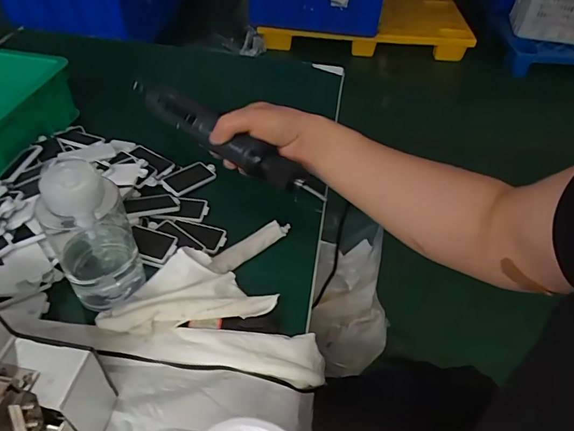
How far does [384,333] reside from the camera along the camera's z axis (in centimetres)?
99.3

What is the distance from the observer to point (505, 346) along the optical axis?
113.9 centimetres

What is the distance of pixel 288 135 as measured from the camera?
1.463 feet

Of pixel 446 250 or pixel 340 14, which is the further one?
pixel 340 14

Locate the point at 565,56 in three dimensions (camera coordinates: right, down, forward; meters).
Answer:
(1.386, -0.793, 2.134)

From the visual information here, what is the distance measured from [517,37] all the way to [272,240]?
2.330 metres

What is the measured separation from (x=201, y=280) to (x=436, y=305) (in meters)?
0.911

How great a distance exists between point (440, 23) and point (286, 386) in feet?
7.745

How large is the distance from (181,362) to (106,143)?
0.306 metres

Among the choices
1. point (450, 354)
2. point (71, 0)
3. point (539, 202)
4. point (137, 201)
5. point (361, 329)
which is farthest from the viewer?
point (71, 0)

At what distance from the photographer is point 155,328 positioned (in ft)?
1.187

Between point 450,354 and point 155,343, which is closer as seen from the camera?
point 155,343

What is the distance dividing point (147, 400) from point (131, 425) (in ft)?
0.067

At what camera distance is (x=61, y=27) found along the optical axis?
5.403ft

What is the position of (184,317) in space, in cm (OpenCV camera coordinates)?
(-8.8, 8.8, 36.7)

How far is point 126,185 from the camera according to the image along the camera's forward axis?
1.533 ft

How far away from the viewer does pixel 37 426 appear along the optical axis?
248 mm

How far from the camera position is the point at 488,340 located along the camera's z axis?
3.756 feet

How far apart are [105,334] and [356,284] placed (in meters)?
0.602

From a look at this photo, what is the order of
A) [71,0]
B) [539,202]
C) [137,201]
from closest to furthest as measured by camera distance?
[539,202]
[137,201]
[71,0]

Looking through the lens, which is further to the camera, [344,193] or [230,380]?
[344,193]

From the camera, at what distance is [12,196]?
429 mm

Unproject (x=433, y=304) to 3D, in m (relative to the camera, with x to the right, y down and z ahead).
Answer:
(0.391, 0.236, 1.141)
